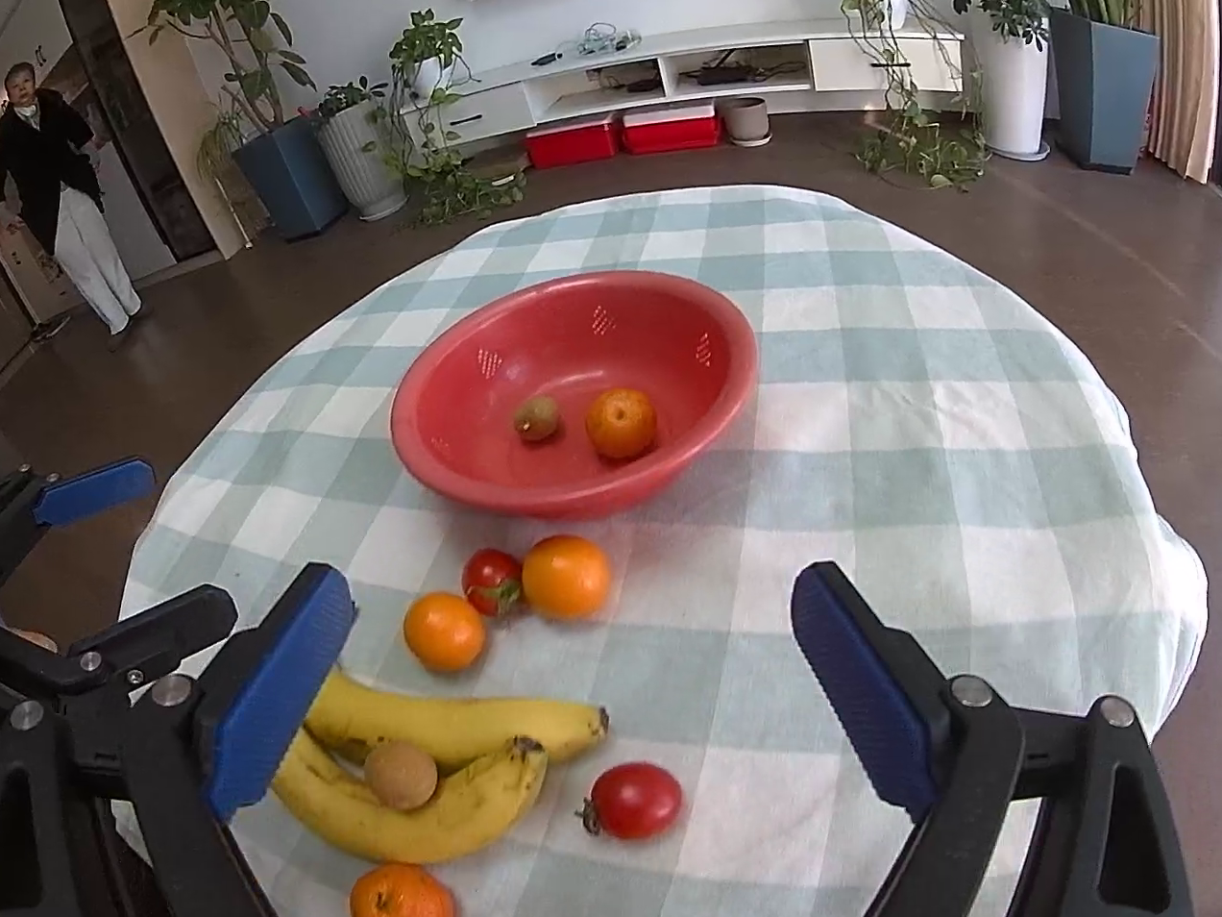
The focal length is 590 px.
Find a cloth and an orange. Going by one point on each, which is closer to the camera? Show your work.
Cloth: pixel (927, 438), depth ≈ 27.3 cm
Orange: pixel (564, 569), depth ≈ 24.6 cm
Comparison: 24.6 < 27.3
Answer: orange
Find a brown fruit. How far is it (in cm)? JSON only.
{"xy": [403, 778], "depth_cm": 17.0}
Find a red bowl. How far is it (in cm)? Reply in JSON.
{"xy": [660, 334], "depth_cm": 35.9}
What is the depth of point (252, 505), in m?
0.379
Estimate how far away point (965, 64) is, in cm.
138.7
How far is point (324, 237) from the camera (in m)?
2.389
